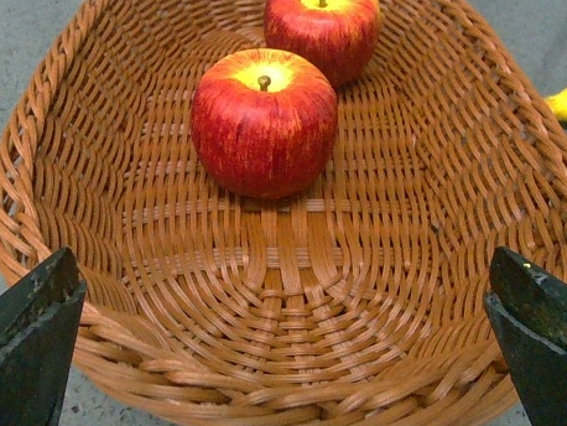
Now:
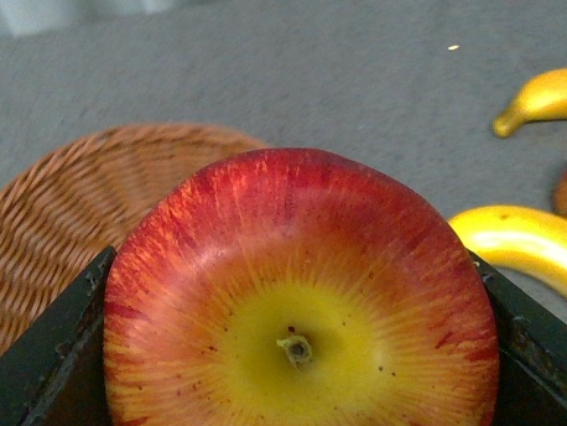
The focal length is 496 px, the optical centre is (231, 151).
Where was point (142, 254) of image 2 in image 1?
moved
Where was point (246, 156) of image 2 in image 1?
moved
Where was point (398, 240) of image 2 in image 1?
moved
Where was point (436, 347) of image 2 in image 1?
moved
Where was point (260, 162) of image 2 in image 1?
moved
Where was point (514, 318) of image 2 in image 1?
on the gripper
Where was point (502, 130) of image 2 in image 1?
out of view
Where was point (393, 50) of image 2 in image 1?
out of view
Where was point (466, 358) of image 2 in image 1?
on the gripper
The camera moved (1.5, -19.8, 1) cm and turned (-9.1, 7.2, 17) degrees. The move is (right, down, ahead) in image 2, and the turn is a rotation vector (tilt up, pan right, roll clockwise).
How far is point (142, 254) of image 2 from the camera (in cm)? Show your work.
Same point in image 1: it moved, so can't triangulate
Estimated depth ≈ 7.7 cm
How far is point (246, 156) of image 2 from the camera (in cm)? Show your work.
Same point in image 1: it moved, so can't triangulate
Estimated depth ≈ 8.3 cm
